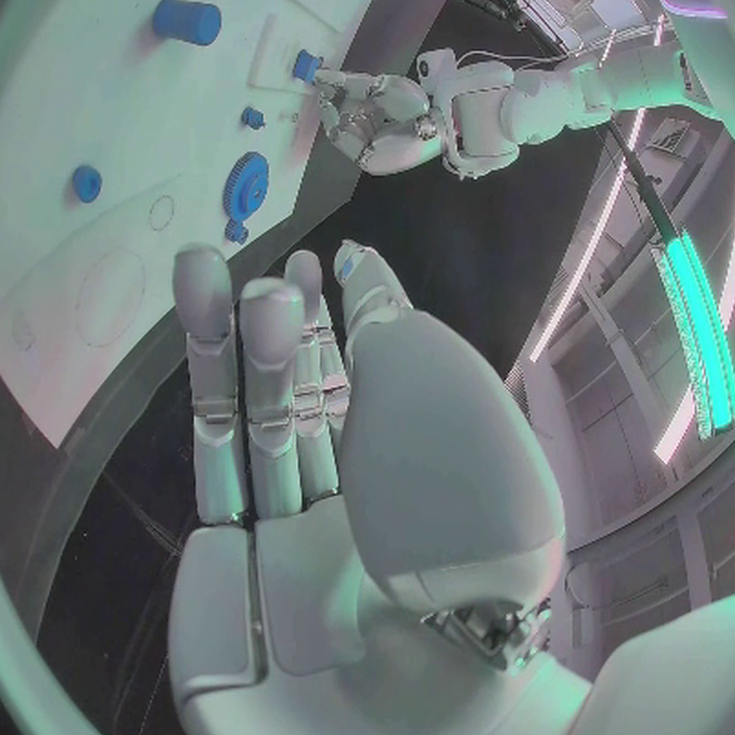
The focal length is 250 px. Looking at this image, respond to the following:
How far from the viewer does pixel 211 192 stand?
175mm

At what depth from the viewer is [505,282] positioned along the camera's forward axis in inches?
43.12

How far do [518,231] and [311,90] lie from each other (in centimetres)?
115.6

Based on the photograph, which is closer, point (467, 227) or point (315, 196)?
point (315, 196)

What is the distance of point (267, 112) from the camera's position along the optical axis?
178 mm

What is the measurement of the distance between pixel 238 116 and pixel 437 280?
109.7cm

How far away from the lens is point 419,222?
1021 millimetres

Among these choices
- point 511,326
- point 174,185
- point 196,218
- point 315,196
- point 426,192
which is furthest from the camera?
point 511,326

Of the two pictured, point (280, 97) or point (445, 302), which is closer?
point (280, 97)

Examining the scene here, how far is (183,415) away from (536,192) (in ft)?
5.347

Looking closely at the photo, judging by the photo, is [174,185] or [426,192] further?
[426,192]

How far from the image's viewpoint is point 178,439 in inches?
23.76

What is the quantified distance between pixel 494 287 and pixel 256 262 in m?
1.131

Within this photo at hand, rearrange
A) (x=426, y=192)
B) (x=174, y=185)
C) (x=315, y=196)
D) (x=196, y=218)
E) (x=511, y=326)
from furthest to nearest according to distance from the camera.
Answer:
(x=511, y=326)
(x=426, y=192)
(x=315, y=196)
(x=196, y=218)
(x=174, y=185)

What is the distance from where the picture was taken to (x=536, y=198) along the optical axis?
3.003ft

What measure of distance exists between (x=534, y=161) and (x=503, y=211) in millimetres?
277

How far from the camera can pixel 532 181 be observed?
34.83 inches

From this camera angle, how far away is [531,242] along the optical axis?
100.1 cm

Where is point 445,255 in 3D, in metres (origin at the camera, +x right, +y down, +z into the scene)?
(0.366, -0.423, 1.076)

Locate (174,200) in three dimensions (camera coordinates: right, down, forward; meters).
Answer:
(-0.150, -0.098, 0.138)

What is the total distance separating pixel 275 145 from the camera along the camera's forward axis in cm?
22.4

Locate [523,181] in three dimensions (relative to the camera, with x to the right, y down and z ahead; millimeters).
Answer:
(743, -702, 891)

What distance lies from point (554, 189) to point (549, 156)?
0.458ft
